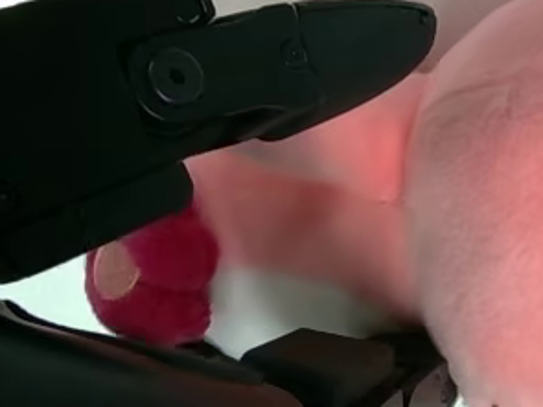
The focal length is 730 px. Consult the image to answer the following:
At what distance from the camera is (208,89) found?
0.279ft

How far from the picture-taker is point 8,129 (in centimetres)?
7.4

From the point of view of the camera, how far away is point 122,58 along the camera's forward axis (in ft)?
0.262

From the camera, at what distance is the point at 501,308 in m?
0.124

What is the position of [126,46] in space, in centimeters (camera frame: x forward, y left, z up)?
(8.0, 1.5, 1.7)

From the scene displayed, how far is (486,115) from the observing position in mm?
120

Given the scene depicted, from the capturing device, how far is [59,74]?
7.6cm

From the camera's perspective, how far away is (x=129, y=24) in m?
0.080

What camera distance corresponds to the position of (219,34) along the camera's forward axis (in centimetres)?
8.6

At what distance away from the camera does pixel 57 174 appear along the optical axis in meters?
0.077

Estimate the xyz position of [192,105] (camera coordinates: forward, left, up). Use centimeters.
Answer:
(8.4, 0.9, 1.1)
